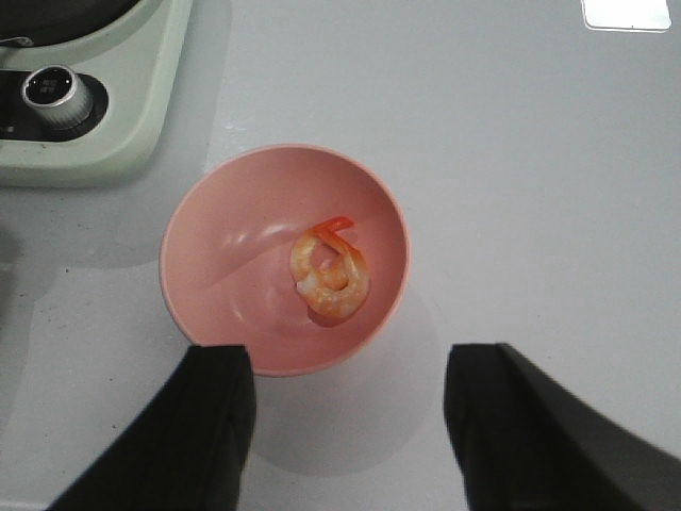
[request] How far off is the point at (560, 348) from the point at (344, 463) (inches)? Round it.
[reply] around 6 inches
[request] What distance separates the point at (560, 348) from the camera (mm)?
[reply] around 318 millimetres
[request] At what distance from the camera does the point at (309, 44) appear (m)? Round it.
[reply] around 0.42 metres
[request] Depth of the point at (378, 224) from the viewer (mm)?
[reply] around 311 millimetres
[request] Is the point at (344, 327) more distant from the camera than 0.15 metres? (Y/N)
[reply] Y
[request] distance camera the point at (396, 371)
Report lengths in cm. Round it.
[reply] around 32 centimetres
